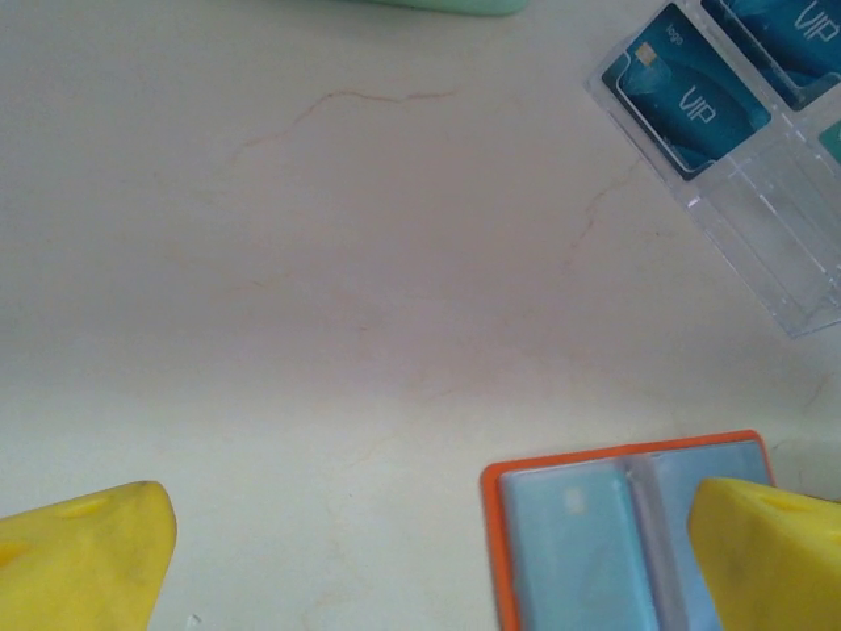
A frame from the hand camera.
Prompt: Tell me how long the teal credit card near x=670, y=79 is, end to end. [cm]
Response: About 8.4 cm.

